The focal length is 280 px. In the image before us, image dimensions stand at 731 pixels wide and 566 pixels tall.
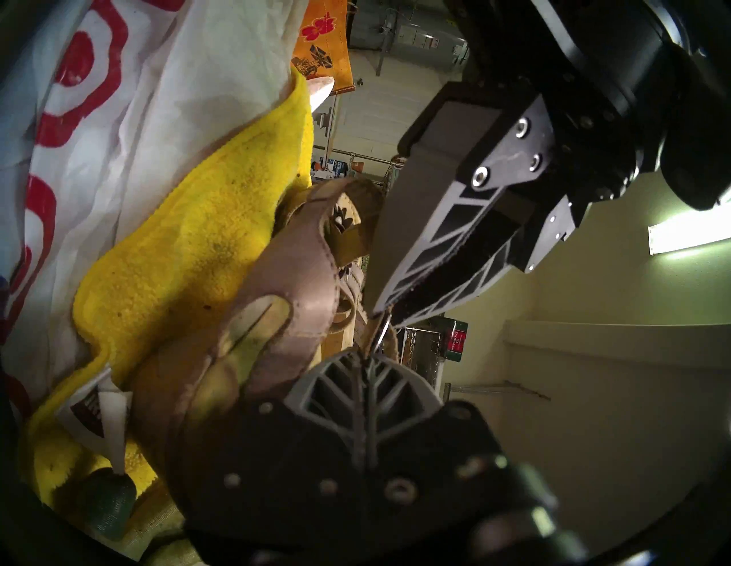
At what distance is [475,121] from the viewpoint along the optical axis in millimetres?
80

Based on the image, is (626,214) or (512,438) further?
(512,438)

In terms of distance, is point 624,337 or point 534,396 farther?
point 534,396

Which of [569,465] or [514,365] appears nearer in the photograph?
[569,465]

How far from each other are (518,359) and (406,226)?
9.917 ft

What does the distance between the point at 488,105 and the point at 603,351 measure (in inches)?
90.55

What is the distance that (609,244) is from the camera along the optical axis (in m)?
2.042

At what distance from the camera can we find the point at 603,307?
199.6cm

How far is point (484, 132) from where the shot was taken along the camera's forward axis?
7.7cm

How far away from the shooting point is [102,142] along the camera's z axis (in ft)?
0.212

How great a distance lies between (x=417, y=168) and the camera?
88 mm

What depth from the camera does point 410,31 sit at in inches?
107.00

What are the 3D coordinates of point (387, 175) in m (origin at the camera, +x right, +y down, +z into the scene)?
(0.244, -0.960, 2.630)

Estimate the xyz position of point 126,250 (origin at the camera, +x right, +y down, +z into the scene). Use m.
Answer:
(-0.080, -0.008, 0.083)

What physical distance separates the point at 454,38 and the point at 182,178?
384.7 centimetres

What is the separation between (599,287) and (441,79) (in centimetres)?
298.8

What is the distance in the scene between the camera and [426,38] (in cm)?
276.3
